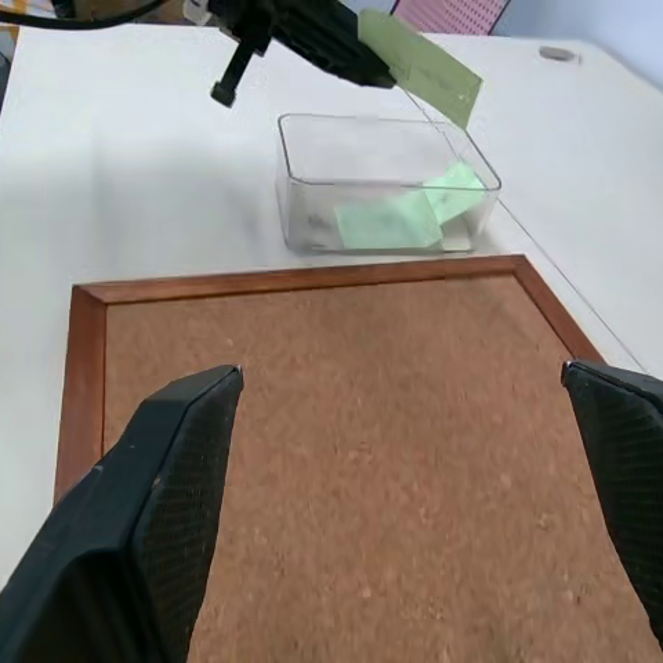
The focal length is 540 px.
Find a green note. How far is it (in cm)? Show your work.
Position in the image: (426, 69)
Opposite edges: (358, 24), (474, 104)
Size in the image = sqrt((474 - 358)^2 + (104 - 24)^2) = 141 px
True size: about 7.4 cm
Depth = focal length * true size / size in the image = 540 * 7.4 / 141 = 28.3 cm
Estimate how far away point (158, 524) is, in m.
0.061
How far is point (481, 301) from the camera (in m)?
0.347
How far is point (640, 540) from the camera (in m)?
0.077
